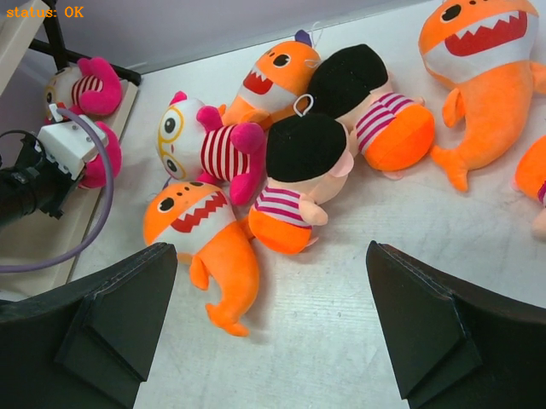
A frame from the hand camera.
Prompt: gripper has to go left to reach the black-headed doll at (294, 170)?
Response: No.

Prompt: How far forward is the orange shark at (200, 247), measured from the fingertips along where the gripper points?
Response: The remaining forward travel before the fingers are even with the orange shark at (200, 247) is 14.6 centimetres.

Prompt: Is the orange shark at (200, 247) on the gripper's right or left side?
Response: To grasp the orange shark at (200, 247), the jaws have to slide left.

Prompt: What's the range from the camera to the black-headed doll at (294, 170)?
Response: The distance between the lens and the black-headed doll at (294, 170) is 37.2 centimetres.

